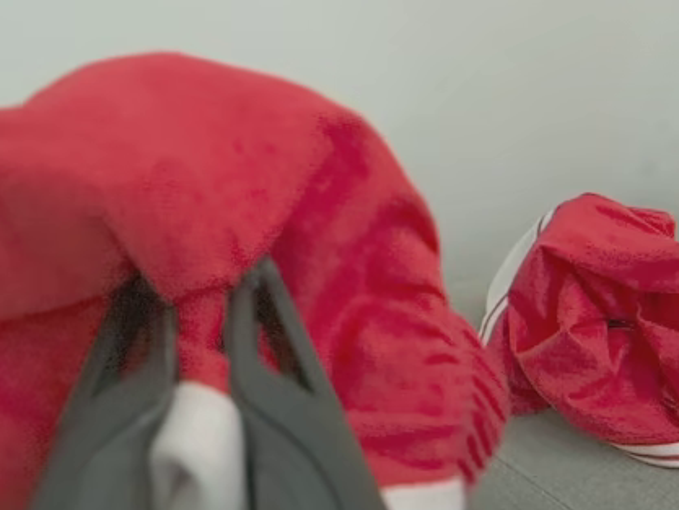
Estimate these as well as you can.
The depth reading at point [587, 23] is 42 inches.
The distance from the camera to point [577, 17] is 41 inches.
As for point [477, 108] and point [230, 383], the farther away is point [477, 108].
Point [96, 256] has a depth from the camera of 3 inches.
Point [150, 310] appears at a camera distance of 4 inches.
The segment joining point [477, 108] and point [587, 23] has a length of 8 inches.
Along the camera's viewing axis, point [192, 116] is 4 inches out.
